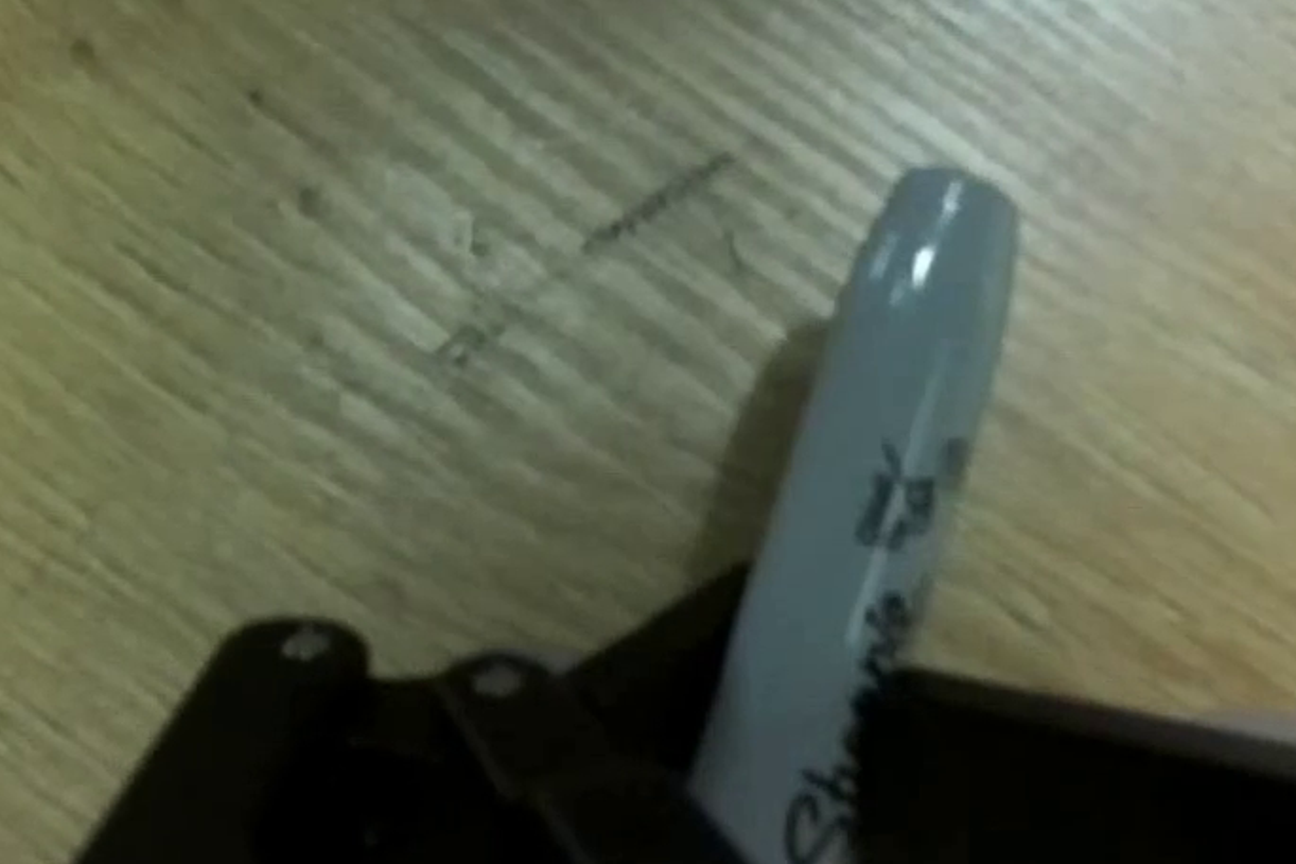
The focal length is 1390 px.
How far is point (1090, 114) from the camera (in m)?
0.17
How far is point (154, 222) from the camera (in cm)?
16.8
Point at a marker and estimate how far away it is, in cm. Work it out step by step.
Position in the image: (890, 424)
Edges: (770, 513), (934, 559)
Size in the image = √((934 - 770)² + (559 - 513)²) = 170 px
Real size ≈ 1.7 cm
Depth = focal length × real size / size in the image = 1390 × 1.7 / 170 = 13.9 cm
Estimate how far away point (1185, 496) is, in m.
0.16
